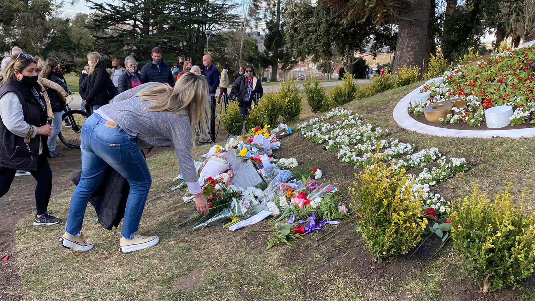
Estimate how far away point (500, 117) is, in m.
4.324
